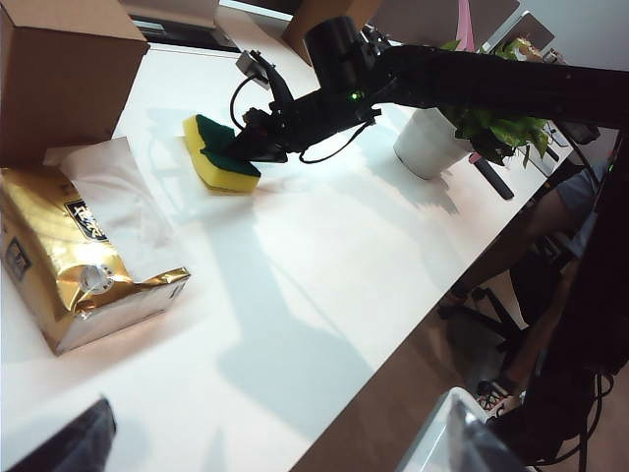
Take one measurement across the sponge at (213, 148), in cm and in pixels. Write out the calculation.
True span ~ 10.8 cm
Endpoints: (193, 116), (239, 190)
Span in pixels = sqrt((239 - 193)**2 + (190 - 116)**2) = 87 px
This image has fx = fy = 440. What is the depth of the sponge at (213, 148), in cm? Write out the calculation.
Distance = focal length * true span / span in pixels = 440 * 10.8 / 87 = 54.6 cm
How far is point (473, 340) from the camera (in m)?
2.271
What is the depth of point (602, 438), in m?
2.283
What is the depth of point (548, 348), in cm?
46.7
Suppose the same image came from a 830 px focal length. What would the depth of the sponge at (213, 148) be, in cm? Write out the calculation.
Distance = focal length * true span / span in pixels = 830 * 10.8 / 87 = 103.0 cm
